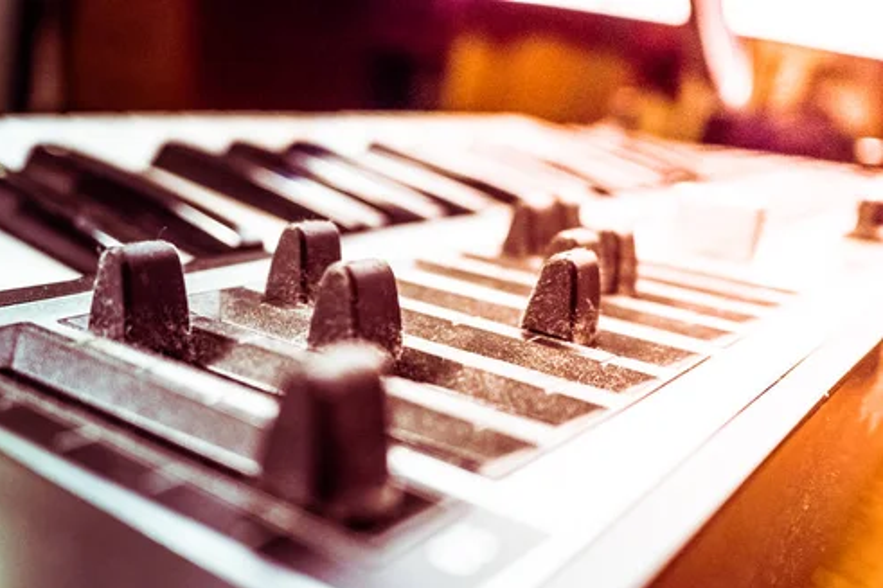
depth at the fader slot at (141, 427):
5.7 in
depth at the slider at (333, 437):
5.0 in
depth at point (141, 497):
5.1 in
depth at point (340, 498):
5.0 in
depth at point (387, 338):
6.5 in
